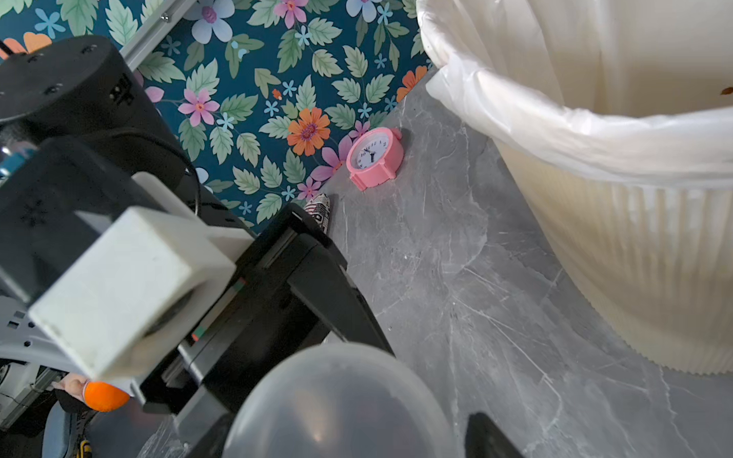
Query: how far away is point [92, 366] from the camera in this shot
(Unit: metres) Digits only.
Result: 0.066
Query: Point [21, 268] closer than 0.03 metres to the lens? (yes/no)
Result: no
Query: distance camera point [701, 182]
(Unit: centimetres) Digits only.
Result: 11.4
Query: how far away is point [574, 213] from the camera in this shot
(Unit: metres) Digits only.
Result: 0.189
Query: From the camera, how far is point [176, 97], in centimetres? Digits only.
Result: 61.1
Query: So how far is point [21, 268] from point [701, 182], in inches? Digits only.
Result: 7.3
